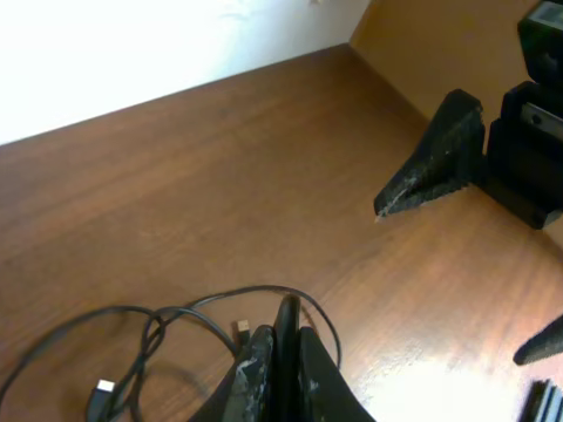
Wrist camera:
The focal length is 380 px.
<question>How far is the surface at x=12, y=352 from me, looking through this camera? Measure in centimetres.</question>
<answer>about 38.3 cm</answer>
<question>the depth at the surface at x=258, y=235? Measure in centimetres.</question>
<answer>about 55.7 cm</answer>
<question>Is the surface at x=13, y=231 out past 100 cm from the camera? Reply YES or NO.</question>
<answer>NO</answer>
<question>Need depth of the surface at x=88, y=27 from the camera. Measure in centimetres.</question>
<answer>about 45.2 cm</answer>
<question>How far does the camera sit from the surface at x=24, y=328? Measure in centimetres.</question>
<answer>about 39.6 cm</answer>
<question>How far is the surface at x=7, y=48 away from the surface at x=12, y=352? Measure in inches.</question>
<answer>about 12.4 in</answer>
